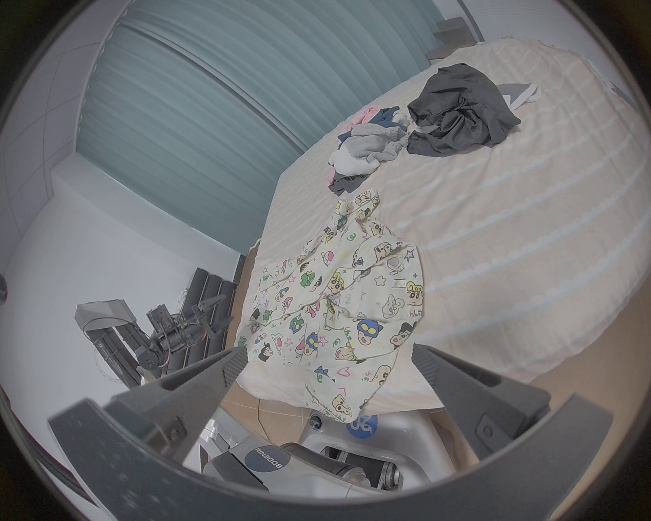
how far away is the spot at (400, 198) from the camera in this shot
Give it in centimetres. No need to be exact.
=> ~39 centimetres.
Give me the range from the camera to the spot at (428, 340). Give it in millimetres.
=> ~226 millimetres.
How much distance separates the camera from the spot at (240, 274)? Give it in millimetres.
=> ~2246 millimetres.
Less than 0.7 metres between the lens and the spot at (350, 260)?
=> Yes.
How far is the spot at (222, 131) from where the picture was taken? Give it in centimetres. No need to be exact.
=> ~117 centimetres.
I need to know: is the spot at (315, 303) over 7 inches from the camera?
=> Yes.
